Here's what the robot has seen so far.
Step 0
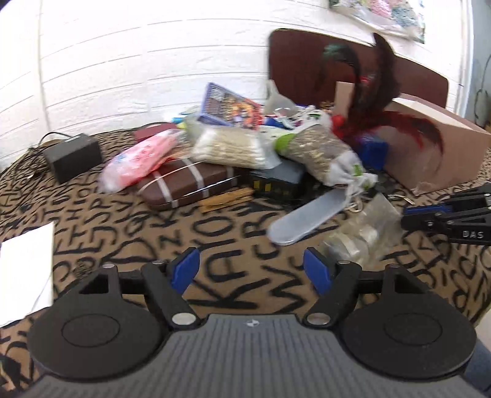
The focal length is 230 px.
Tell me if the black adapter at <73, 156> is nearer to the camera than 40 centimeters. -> yes
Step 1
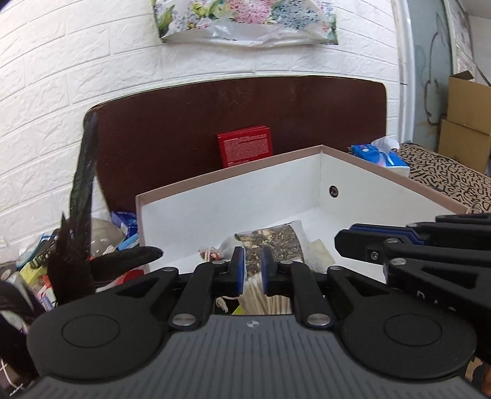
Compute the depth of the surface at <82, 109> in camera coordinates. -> It's roughly 29.1 centimeters from the lens.
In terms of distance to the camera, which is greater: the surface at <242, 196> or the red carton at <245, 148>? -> The red carton at <245, 148> sits farther back.
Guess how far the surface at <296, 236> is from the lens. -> I'd say 24.8 centimeters.
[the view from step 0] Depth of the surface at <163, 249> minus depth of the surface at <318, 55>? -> Roughly -26.6 centimeters.
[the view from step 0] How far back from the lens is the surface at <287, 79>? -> The camera is 44.2 centimeters from the surface at <287, 79>.
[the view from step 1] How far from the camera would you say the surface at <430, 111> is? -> Maybe 82.1 centimeters.
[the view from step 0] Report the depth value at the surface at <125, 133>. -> 36.7 centimeters, roughly.
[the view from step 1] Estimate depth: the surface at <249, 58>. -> Looks like 39.6 centimeters.
